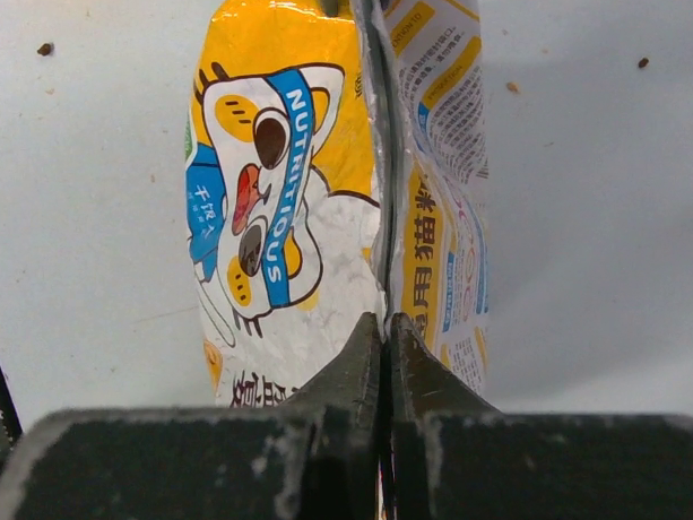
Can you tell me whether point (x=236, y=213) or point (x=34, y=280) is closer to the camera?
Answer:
point (x=236, y=213)
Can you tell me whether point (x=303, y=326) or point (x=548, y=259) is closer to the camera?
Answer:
point (x=303, y=326)
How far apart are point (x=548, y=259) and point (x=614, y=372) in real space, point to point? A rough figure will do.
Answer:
12 cm
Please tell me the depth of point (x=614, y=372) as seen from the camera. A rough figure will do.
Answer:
42 cm
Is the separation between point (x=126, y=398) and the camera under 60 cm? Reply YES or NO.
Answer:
YES
